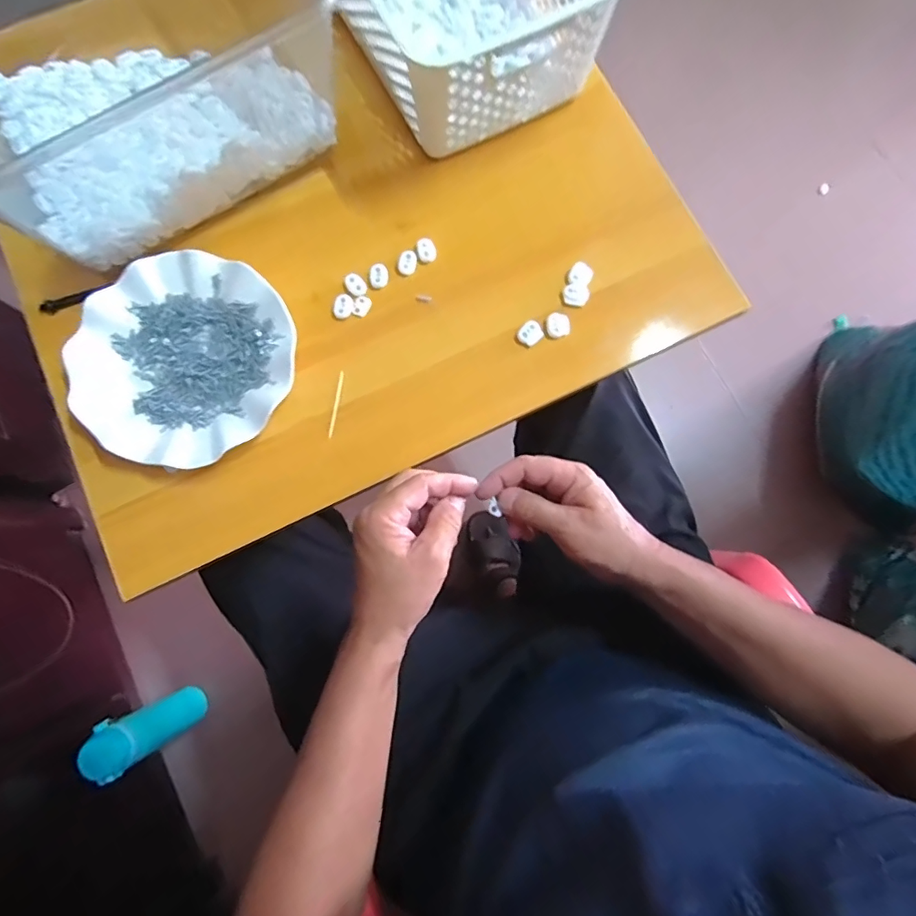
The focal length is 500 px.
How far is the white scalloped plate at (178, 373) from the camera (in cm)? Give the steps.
Edges: (61, 359), (295, 359)
Real span ≈ 19.9 cm
Apparent span = 295 − 61 = 234 px
Depth = focal length × real span / apparent span = 500 × 19.9 / 234 = 42.5 cm
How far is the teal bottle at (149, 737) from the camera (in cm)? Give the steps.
Edges: (79, 773), (202, 689)
Real span ≈ 21.6 cm
Apparent span = √((202 − 79)² + (773 − 689)²) = 149 px
Depth = focal length × real span / apparent span = 500 × 21.6 / 149 = 72.5 cm
